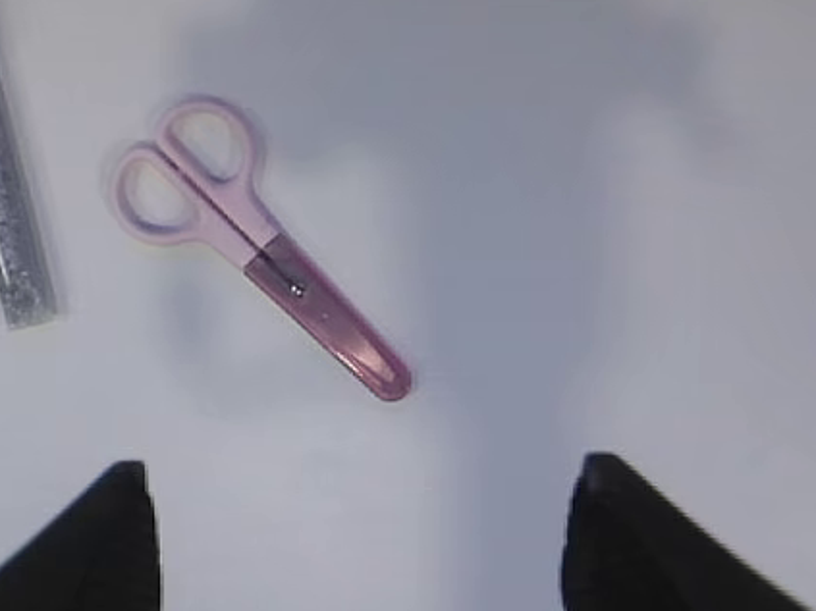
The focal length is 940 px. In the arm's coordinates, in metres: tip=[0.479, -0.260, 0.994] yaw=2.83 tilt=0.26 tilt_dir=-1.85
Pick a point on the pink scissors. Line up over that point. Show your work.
Pink scissors: at (259, 245)
Going straight down, the gripper lands at: (353, 263)
Gap right in the image ≈ -0.031 m
Gap up in the image ≈ 0.007 m
Image right, in the arm's axes = (cos(yaw), sin(yaw)) = (cos(2.83), sin(2.83)) = (-0.952, 0.307)
Image up, in the arm's axes = (-sin(yaw), cos(yaw)) = (-0.307, -0.952)
Move = gap right × image right + gap up × image up = -0.031 × (-0.952, 0.307) + 0.007 × (-0.307, -0.952) = (0.027, -0.016) m
Target = tip + move = (0.479, -0.260) + (0.027, -0.016) = (0.506, -0.276) m
Length of the move = √(0.027² + (-0.016)²) = 0.031 m
Lined up before the move (within 0.02 m)? 0.031 ≥ 0.02, so no
